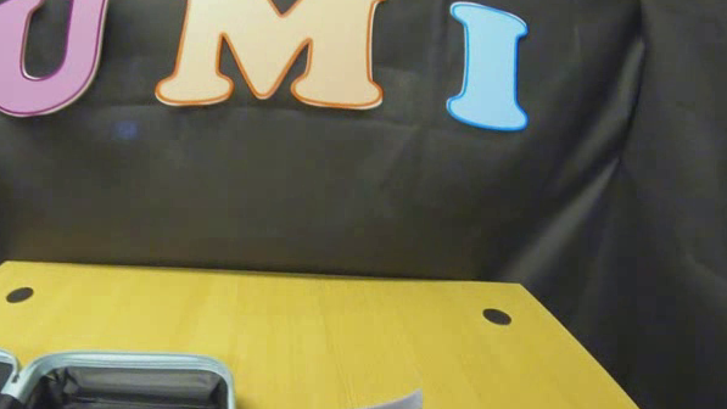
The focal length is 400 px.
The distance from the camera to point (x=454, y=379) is 0.433 meters.
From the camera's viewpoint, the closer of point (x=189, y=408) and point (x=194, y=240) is point (x=189, y=408).
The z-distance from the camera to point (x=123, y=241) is 0.595 meters.
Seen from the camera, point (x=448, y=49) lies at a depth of 0.591 meters.
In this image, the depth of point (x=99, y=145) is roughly 0.525 meters.
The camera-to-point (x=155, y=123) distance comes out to 0.536 meters.
